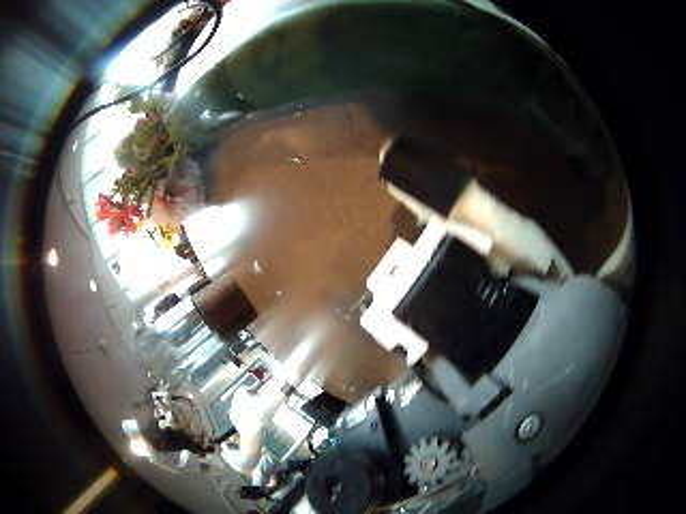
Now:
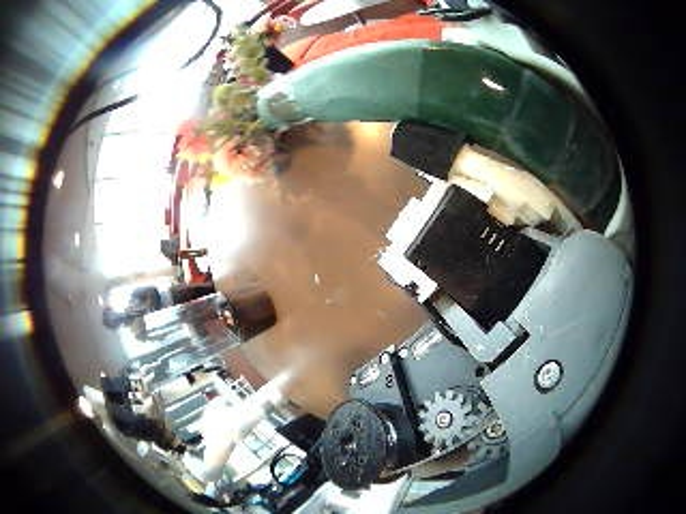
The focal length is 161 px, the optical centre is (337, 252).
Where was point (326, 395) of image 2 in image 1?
[330, 382]
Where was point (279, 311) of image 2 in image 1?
[255, 299]
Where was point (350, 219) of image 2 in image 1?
[250, 159]
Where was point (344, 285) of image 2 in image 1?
[283, 271]
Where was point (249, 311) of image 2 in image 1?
[221, 311]
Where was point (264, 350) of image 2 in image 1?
[264, 337]
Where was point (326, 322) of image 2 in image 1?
[290, 316]
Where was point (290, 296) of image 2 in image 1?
[249, 286]
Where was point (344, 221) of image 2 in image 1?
[246, 167]
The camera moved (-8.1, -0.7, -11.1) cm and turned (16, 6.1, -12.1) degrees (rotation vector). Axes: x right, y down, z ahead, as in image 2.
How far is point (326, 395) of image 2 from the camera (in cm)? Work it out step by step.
Same point in image 1: (330, 382)
Lens distortion: too large to triangulate
Estimated depth ≈ 30.6 cm
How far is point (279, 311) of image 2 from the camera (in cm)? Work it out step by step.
Same point in image 1: (255, 299)
Lens distortion: too large to triangulate
Estimated depth ≈ 33.3 cm
